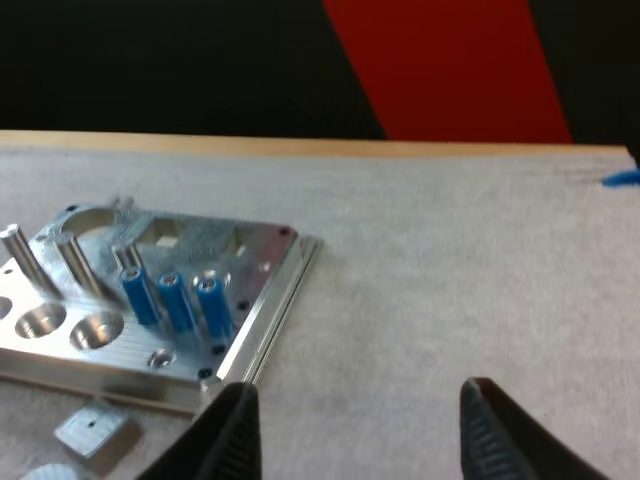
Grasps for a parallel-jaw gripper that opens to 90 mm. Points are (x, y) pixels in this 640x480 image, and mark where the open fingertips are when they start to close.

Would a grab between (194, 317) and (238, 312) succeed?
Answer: Yes

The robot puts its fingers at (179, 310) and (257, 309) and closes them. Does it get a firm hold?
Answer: No

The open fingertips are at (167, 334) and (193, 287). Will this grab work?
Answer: Yes

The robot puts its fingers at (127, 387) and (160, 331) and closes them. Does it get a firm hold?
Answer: No

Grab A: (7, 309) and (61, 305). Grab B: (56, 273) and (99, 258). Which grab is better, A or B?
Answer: B

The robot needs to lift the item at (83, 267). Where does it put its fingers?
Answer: [[52, 266], [102, 265]]

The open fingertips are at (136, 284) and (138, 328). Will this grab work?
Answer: Yes

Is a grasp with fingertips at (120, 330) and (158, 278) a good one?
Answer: Yes

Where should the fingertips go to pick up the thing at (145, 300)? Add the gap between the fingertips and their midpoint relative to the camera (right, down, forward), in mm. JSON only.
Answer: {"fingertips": [[111, 331], [173, 277]], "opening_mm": 64, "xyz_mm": [-139, 41, 464]}

